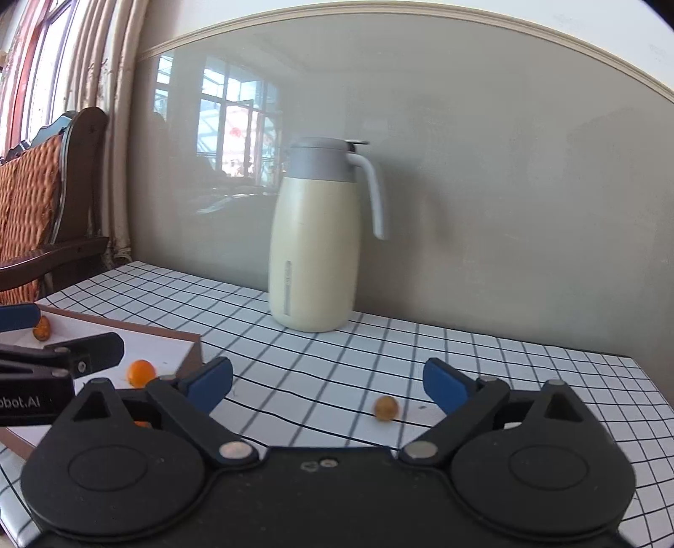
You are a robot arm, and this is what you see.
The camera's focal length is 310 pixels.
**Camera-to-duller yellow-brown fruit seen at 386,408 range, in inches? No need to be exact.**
11 in

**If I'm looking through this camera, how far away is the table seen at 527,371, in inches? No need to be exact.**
15 in

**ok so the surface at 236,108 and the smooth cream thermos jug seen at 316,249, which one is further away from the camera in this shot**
the surface at 236,108

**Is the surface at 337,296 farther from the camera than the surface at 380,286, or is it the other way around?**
the surface at 380,286

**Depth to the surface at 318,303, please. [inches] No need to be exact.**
17 in

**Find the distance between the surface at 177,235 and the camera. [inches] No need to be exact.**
26 in

